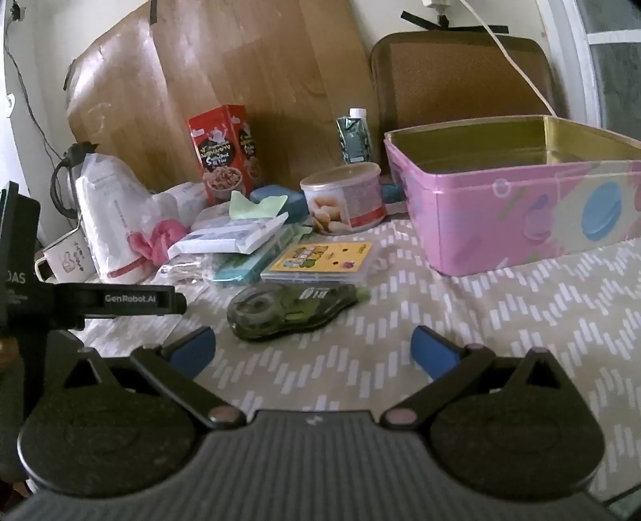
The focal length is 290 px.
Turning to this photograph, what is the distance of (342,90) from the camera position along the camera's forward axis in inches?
19.26

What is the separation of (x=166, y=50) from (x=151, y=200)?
16.03 inches

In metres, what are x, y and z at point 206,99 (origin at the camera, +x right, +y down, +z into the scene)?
(-0.218, -0.330, 0.533)

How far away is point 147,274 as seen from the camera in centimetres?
34.1

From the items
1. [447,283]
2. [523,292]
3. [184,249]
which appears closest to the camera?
[523,292]

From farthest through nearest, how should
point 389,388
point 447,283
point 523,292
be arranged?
point 447,283 → point 523,292 → point 389,388

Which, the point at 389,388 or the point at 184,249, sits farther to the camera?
the point at 184,249

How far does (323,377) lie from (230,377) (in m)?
0.056

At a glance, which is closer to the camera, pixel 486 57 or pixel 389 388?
pixel 389 388

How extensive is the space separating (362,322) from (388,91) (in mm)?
459

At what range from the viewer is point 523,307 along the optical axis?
0.143m

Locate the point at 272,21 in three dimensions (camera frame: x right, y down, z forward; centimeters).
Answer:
(-7.5, -44.9, 43.2)

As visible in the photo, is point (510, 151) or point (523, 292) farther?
point (510, 151)

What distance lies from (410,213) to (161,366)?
26.3 cm

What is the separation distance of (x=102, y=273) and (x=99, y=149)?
0.519 metres

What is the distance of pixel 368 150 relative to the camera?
1.559ft

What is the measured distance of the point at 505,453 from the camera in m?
0.038

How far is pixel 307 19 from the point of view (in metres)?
0.423

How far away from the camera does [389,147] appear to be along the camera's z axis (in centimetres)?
32.3

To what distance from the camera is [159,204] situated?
38.3cm

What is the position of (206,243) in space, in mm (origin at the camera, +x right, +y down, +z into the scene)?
(-98, -13, 267)

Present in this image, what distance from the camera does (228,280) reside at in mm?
249

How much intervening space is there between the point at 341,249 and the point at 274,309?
0.082 metres
